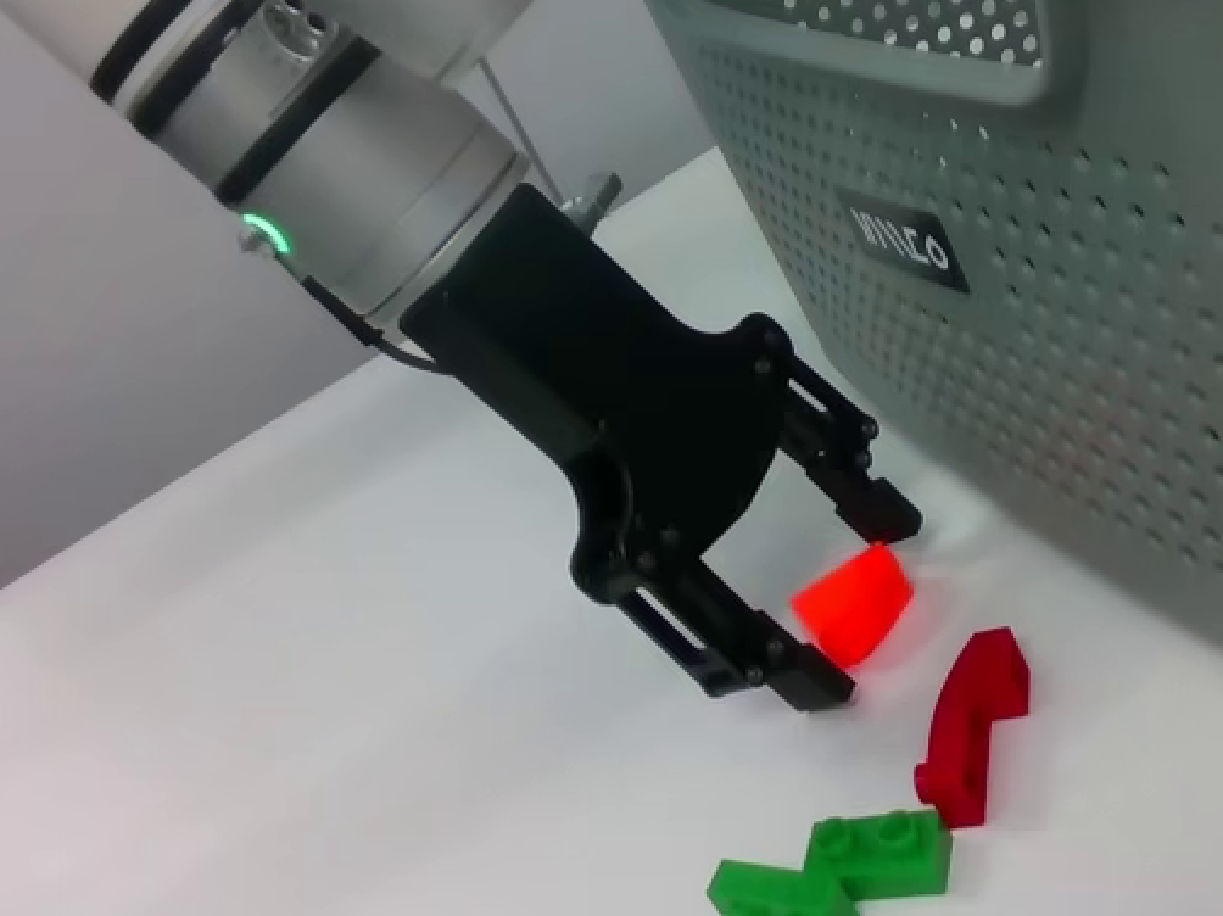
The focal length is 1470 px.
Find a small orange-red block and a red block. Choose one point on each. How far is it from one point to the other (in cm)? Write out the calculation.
Small orange-red block: at (853, 605), depth ≈ 40.3 cm
Red block: at (968, 724), depth ≈ 35.2 cm
Offset across the image ≈ 3.0 cm
Depth offset = 40.3 - 35.2 = 5.1 cm
Total distance = √(offset across the image² + depth offset²) = √(3.0² + 5.1²) = 5.9 cm
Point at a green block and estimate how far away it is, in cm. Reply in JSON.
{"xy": [839, 866], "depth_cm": 33.7}
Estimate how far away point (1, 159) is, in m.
0.744
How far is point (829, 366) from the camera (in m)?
0.535
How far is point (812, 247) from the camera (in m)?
0.441
